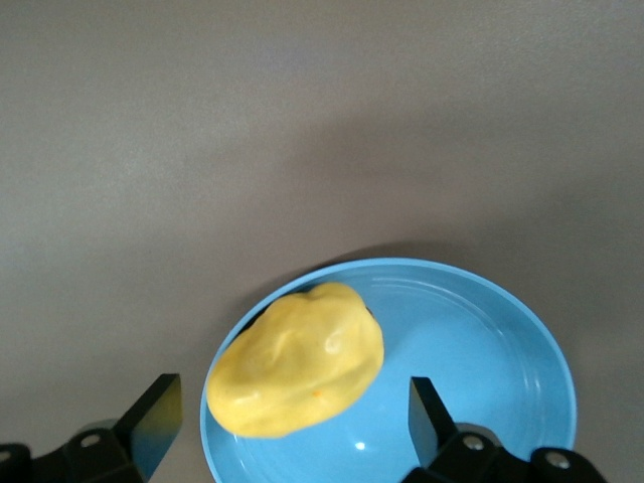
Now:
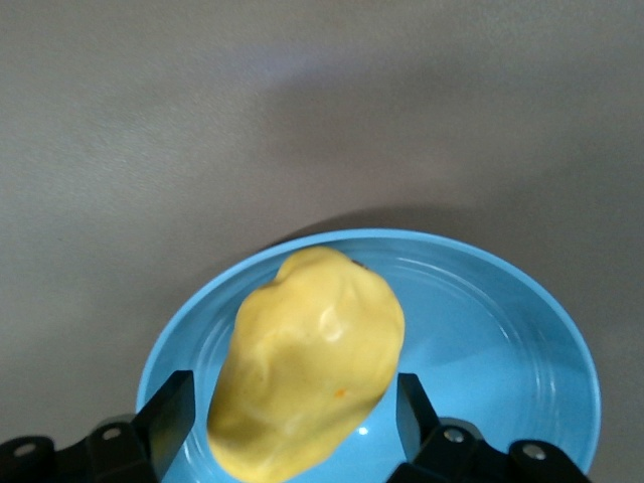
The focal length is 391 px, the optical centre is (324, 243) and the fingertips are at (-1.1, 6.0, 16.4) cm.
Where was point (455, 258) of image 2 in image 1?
[458, 282]
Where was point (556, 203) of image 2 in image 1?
[540, 241]
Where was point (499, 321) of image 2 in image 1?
[494, 335]
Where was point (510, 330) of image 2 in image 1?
[504, 343]
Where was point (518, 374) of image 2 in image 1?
[510, 381]
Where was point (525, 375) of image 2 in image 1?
[516, 382]
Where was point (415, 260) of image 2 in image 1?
[424, 282]
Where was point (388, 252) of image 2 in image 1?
[403, 275]
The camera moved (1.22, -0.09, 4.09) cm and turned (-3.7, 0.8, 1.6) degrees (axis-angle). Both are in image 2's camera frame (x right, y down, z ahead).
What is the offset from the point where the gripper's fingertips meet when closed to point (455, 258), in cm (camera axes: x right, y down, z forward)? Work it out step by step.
Same point in image 1: (458, 282)
Lens distortion: small
With the camera's turn undone = (458, 282) rotated by (3.7, -0.8, -1.6) degrees = (452, 253)
Shift in y = 253 - 258 = -5 px, too small to triangulate
Estimated depth ≈ 15.3 cm
Right of the camera = (x - centre x) * depth / focal length = (455 - 324) * 15.3 / 391 = 5.1 cm
Down from the camera = (y - centre y) * depth / focal length = (258 - 243) * 15.3 / 391 = 0.6 cm
Offset = (right, down, depth) - fingertips = (5.1, 0.6, 15.3) - (-1.1, 6.0, 16.4) = (6.2, -5.4, -1.1) cm
Would the fingertips close on that exact spot? no
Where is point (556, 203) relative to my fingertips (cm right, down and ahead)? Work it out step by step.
Same point in image 1: (540, 241)
Lens distortion: small
With the camera's turn undone = (540, 241) rotated by (3.7, -0.8, -1.6) degrees = (533, 210)
Shift in x = 533 - 556 = -23 px
Pixels from centre = 533 - 324 = 209 px
Depth = (focal length * move right - pixels from centre * move ahead) / shift = (391 * 1.22 - 209 * 4.09) / (-23) = (477.02 - 854.81) / (-23) = -377.79 / (-23) = 16.4 cm
Right of the camera ≈ 9.9 cm
Down from the camera ≈ -1.7 cm
Offset = (right, down, depth) - fingertips = (9.9, -1.7, 16.4) - (-1.1, 6.0, 16.4) = (11.0, -7.7, 0.0) cm
Would the fingertips close on that exact spot? no
